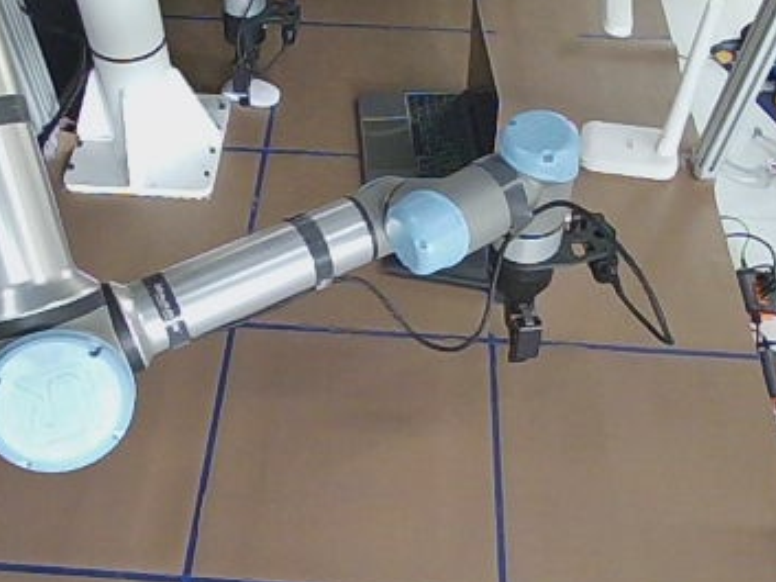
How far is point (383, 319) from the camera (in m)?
1.26
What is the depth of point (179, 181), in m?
1.41
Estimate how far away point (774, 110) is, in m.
1.71
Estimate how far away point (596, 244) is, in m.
0.89
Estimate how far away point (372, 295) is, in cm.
128.7
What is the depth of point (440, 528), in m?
1.06
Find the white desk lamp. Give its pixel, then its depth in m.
(610, 150), 1.450 m
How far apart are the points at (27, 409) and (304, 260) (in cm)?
32.9
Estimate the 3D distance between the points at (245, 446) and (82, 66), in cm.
72.0
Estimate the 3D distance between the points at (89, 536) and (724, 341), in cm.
96.3
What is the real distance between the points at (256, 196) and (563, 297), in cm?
54.7
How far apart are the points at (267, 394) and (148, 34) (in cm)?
58.9
